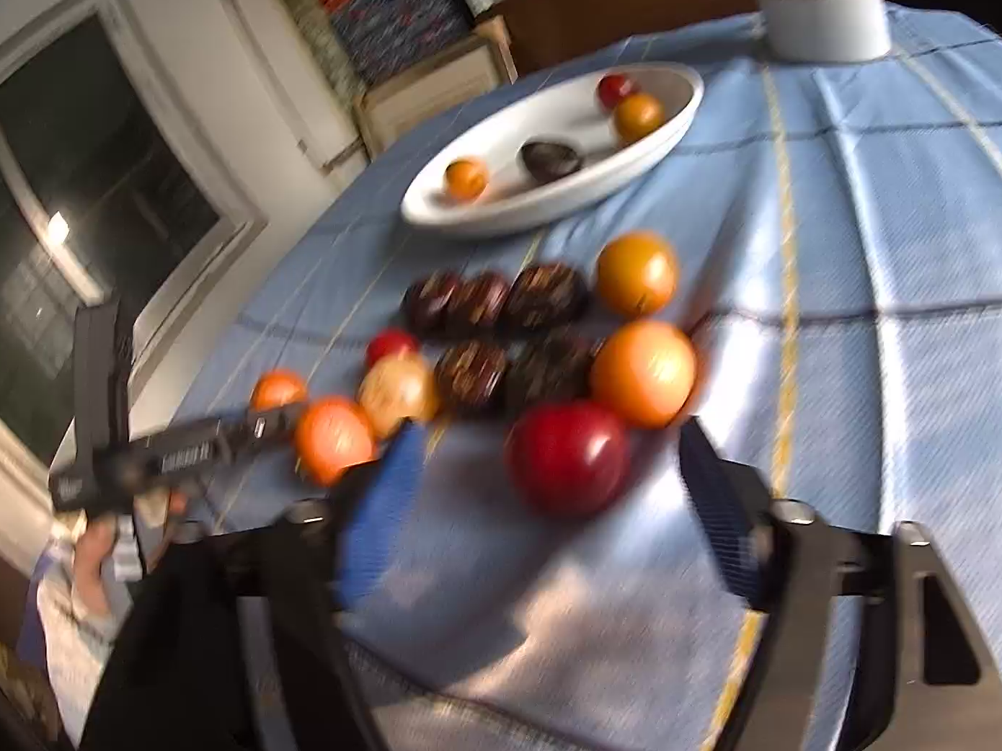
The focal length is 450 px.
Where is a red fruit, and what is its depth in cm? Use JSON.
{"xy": [567, 457], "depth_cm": 12.6}
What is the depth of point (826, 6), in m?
0.27
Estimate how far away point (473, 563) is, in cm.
14.5
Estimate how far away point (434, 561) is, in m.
0.15
